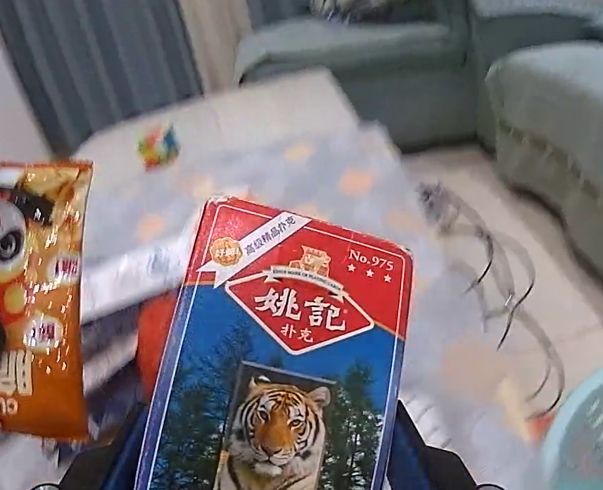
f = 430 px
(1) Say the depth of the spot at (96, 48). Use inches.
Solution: 76.6in
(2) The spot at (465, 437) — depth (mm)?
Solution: 235mm
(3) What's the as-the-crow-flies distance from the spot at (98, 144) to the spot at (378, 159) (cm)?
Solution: 82.3cm
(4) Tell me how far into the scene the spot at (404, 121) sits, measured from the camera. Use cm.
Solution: 134.4cm
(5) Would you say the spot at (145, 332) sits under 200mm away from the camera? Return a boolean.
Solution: false
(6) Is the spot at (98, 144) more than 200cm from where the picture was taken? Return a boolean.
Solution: false
